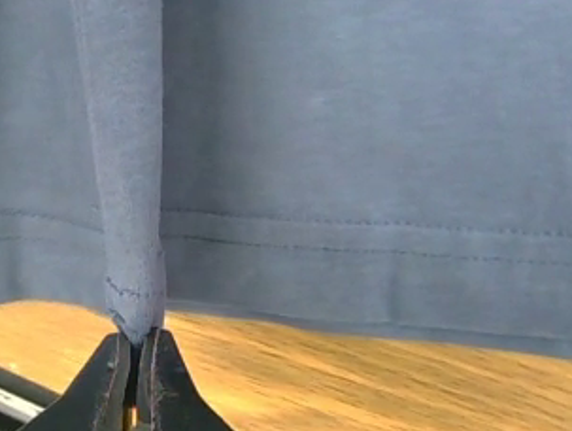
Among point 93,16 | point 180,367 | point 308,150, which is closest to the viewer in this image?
point 180,367

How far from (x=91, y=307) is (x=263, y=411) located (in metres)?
0.052

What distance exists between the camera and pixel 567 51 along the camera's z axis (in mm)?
158

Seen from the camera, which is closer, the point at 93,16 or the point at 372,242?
the point at 93,16

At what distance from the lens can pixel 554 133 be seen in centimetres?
16.2

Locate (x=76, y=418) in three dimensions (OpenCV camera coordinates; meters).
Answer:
(-0.027, 0.027, 0.094)

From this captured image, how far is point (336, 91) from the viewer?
16.5 centimetres

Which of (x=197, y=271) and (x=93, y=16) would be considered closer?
(x=93, y=16)

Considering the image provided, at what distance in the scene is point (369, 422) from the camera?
187mm

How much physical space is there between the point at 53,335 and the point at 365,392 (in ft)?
0.269

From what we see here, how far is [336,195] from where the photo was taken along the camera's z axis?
0.171m

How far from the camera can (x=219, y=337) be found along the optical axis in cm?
18.6

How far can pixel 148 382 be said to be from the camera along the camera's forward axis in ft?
0.362

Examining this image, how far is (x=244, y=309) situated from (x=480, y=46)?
0.252 ft

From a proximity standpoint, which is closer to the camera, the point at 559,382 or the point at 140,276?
the point at 140,276

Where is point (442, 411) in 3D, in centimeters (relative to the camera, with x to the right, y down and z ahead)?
(3.7, 4.7, 18.4)

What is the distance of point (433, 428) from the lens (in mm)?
186

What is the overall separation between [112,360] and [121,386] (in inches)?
0.53

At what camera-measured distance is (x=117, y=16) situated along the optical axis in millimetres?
140

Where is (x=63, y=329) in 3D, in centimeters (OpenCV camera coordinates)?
(-5.9, 3.0, 19.1)

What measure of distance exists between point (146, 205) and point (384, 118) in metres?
0.055

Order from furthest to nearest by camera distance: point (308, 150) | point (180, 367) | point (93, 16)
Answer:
1. point (308, 150)
2. point (93, 16)
3. point (180, 367)
